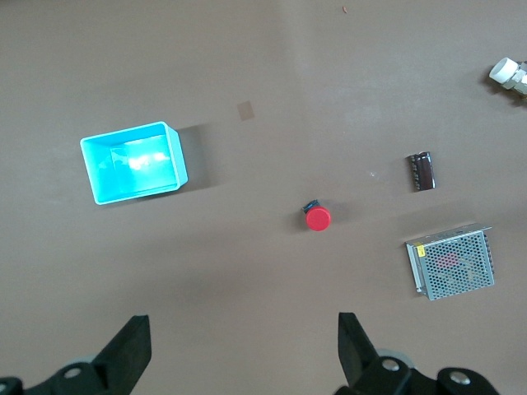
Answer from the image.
the red button ahead of fingertips along the gripper's axis (inches): 13.0
the red button left or right of hand: right
the red button vertical offset from gripper line, gripper frame (inches; positive means up): +0.3
